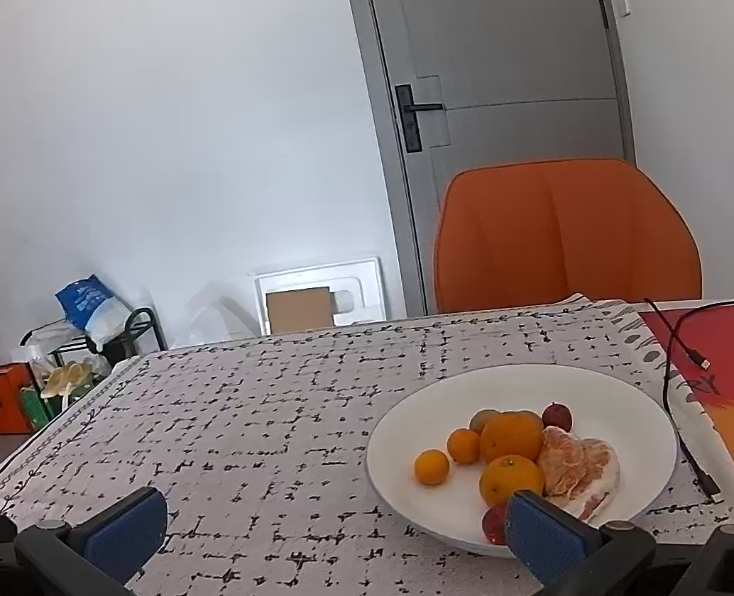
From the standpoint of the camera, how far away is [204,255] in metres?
2.00

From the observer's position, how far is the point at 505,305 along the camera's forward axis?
850mm

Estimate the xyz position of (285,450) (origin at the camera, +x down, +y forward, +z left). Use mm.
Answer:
(126, 426, 68)

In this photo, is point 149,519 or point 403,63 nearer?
point 149,519

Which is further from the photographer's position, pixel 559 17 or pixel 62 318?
pixel 62 318

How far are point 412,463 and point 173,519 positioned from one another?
185 millimetres

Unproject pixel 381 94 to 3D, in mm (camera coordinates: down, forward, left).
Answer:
(-703, 1736, -57)

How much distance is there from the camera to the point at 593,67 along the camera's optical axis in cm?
161.2

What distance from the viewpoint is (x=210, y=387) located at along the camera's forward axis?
1.882 feet

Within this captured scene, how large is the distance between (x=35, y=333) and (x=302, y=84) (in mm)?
1505

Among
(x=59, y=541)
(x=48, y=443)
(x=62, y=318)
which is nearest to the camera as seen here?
(x=59, y=541)

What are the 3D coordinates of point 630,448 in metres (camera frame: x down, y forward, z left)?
(0.097, 0.320, -0.182)

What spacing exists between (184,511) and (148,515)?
28.7 cm

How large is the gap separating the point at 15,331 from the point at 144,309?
0.81 metres

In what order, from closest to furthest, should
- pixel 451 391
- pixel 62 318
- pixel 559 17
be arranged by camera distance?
pixel 451 391 < pixel 559 17 < pixel 62 318

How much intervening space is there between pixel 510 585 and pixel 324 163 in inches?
67.88

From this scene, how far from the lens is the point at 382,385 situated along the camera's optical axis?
50.4 cm

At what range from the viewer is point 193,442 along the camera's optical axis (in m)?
0.45

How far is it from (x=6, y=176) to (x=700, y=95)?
2598 mm

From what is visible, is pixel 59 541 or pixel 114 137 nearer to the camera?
pixel 59 541

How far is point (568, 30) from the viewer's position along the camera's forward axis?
1583 mm

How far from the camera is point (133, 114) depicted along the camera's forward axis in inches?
72.63

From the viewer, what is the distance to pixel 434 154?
178.0cm
